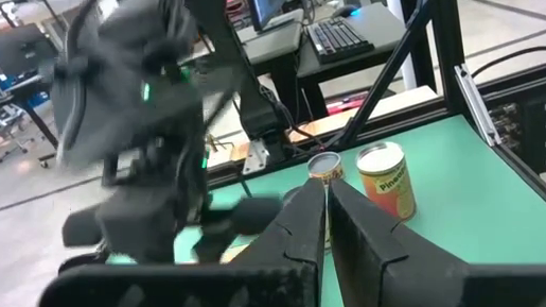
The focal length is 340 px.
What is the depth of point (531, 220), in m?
0.415
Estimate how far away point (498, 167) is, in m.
0.507
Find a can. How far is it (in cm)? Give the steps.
Position in the image: (382, 163)
Edge pixels: (364, 188), (410, 177)
Size in the image = sqrt((410 - 364)**2 + (188 - 177)**2) = 47 px
Actual size ~ 6.3 cm
Depth = focal length * actual size / size in the image = 340 * 6.3 / 47 = 45.6 cm
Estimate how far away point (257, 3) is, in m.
0.890
